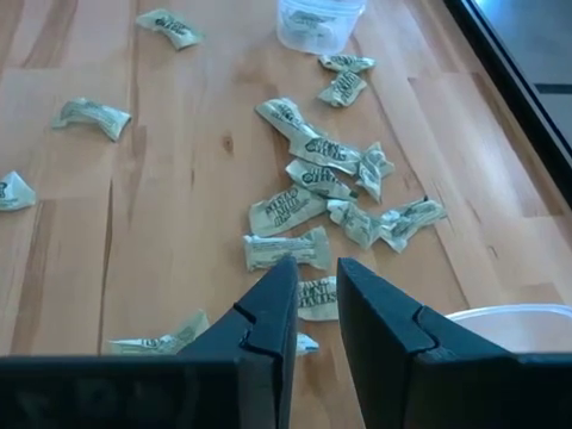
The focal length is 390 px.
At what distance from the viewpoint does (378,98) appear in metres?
0.35

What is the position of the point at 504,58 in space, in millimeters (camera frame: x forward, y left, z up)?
(391, -223, 159)

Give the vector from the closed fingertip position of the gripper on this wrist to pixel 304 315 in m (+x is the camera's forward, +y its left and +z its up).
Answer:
(0.123, 0.000, -0.042)

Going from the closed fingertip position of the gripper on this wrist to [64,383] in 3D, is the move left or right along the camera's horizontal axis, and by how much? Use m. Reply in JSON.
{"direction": "left", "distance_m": 0.031}

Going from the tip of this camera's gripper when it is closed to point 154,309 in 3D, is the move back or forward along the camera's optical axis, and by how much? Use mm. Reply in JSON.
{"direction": "forward", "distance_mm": 118}

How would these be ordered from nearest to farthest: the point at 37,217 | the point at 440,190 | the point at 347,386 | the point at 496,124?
the point at 347,386, the point at 37,217, the point at 440,190, the point at 496,124

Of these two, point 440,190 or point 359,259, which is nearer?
point 359,259

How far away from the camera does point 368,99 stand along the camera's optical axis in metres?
0.35

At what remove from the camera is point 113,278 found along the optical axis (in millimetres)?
234

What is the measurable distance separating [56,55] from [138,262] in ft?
0.69

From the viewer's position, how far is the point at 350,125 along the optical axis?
330mm

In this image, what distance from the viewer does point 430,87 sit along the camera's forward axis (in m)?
0.37

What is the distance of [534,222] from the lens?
0.996 ft

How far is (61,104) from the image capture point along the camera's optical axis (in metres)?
0.30

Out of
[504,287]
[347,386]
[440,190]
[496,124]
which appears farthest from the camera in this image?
[496,124]

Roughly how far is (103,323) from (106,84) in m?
0.20

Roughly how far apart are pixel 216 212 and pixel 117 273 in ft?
0.24

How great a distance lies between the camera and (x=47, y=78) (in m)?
0.31

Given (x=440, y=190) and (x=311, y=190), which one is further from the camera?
(x=440, y=190)

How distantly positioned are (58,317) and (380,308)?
0.21 metres

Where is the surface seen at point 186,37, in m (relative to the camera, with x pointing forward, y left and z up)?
(0.355, 0.091, 0.163)

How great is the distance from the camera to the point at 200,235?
0.26m

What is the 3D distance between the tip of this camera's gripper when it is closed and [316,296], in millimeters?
133

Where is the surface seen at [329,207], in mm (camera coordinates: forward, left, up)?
(260, -29, 4)

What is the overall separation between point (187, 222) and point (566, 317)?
267mm

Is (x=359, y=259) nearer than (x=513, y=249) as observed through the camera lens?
Yes

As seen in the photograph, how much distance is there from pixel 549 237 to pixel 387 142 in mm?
146
